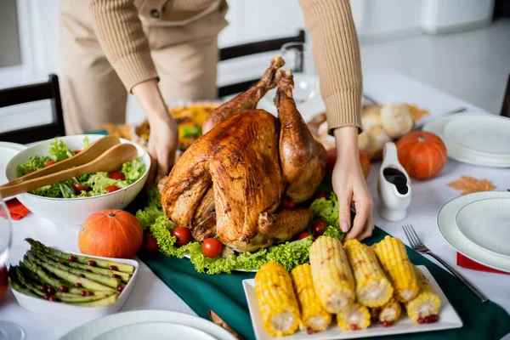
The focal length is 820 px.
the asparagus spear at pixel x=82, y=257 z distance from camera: 1.28 metres
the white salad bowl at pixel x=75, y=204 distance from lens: 1.39 metres
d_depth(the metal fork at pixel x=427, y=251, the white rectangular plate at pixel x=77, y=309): 0.18 metres
